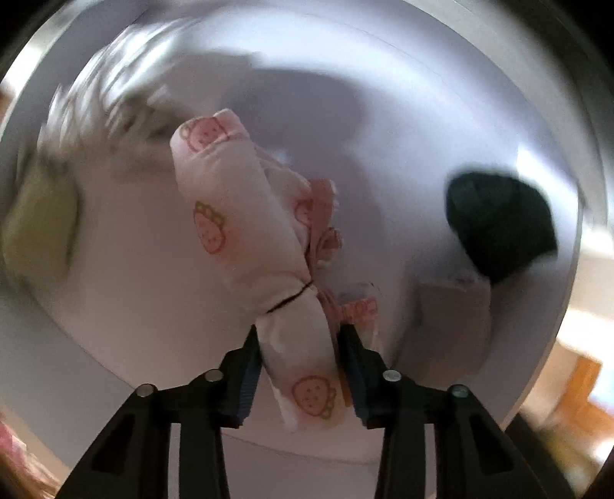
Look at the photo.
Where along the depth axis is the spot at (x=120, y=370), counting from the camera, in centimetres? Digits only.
15.2
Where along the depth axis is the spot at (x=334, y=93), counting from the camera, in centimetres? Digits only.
15.2
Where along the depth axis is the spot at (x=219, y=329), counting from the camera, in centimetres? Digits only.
15.7
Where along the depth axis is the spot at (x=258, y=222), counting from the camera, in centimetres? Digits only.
9.2
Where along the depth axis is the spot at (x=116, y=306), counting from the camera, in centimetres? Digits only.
14.9
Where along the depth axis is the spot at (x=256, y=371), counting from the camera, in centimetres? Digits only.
9.2
